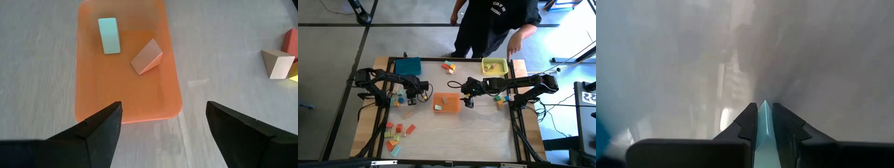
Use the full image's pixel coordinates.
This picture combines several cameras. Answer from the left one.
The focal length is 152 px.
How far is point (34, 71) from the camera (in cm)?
25.8
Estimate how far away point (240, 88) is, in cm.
26.2
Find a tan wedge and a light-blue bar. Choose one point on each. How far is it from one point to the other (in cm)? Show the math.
Tan wedge: at (148, 57), depth ~ 24.5 cm
Light-blue bar: at (109, 35), depth ~ 25.1 cm
Gap in the image plane ~ 7.4 cm
Depth gap = 25.1 - 24.5 = 0.6 cm
Straight-line distance = sqrt(gap in the image plane**2 + depth gap**2) = sqrt(7.4**2 + 0.6**2) = 7.4 cm
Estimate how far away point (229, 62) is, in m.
0.28
